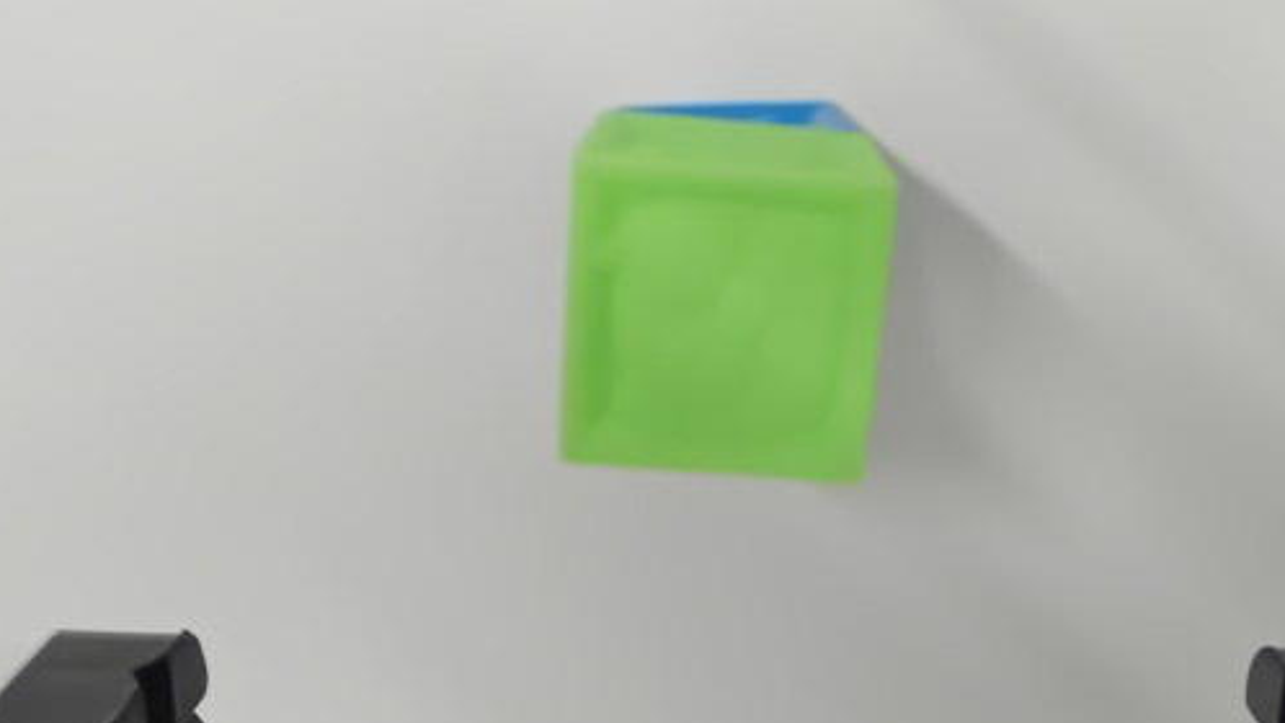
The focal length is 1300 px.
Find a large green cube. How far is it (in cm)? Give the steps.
Pixel: (728, 223)
Opposite edges: (572, 274), (883, 296)
Apparent size = sqrt((883 - 572)^2 + (296 - 274)^2) = 312 px
Real size: about 5.1 cm
Depth = focal length * real size / apparent size = 1300 * 5.1 / 312 = 21.2 cm
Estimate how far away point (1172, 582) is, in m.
0.346
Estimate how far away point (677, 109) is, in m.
0.311
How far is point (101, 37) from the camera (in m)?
0.305
